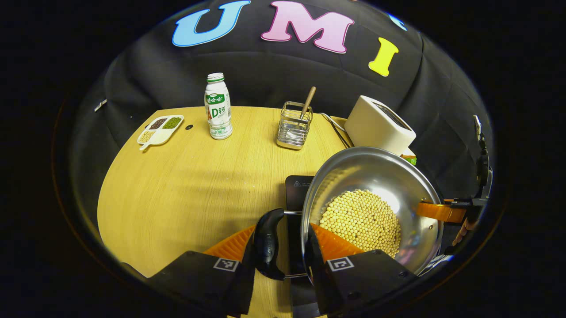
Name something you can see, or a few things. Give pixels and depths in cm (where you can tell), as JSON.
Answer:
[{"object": "bottle", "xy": [218, 107], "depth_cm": 28.8}, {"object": "steel pot", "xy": [376, 172], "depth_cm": 21.5}, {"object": "black induction cooktop", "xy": [297, 189], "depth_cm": 22.3}, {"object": "small divided dish", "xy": [159, 129]}, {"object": "wire basket", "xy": [294, 126]}]

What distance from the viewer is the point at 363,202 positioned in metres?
0.205

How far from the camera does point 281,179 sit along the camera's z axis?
297 millimetres

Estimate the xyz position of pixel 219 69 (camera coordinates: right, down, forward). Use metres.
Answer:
(-0.243, -0.409, 0.397)

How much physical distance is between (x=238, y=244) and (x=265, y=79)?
57.4 centimetres

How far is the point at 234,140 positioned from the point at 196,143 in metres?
0.110

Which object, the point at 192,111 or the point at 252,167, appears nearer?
the point at 252,167

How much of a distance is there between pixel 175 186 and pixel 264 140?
26.6cm

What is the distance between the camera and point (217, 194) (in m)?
0.252

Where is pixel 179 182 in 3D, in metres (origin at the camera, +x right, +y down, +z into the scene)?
(-0.229, 0.053, 0.252)

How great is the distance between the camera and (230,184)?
0.899ft

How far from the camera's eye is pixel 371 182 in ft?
0.732

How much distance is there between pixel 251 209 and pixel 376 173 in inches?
9.48

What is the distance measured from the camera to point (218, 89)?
256mm

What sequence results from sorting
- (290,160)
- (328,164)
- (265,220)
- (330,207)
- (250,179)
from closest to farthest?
(265,220)
(328,164)
(330,207)
(250,179)
(290,160)

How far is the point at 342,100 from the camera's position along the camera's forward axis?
565 mm

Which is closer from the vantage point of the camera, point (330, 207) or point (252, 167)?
point (330, 207)

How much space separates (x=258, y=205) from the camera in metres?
0.250
